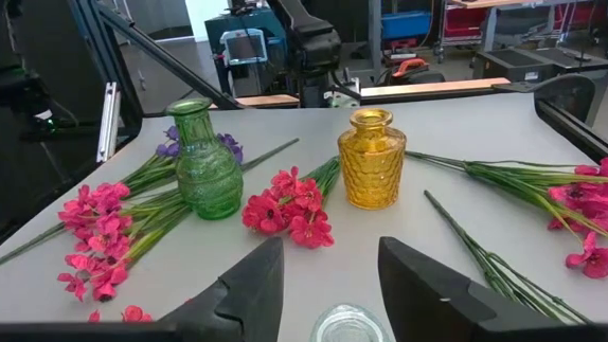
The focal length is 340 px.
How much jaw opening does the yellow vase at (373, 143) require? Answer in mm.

65 millimetres

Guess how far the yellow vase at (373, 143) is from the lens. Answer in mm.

353 millimetres

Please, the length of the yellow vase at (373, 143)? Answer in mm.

109 millimetres

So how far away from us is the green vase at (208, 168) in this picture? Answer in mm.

373 millimetres

